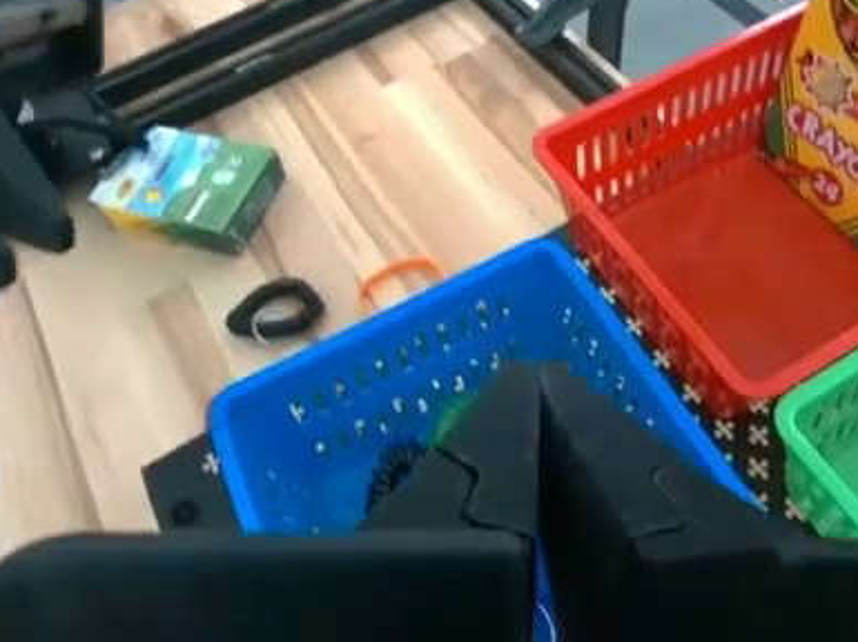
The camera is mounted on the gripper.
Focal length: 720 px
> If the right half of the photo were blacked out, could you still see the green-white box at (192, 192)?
yes
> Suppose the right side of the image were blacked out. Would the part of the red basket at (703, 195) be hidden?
yes
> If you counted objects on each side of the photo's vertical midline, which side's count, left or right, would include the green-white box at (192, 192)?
left
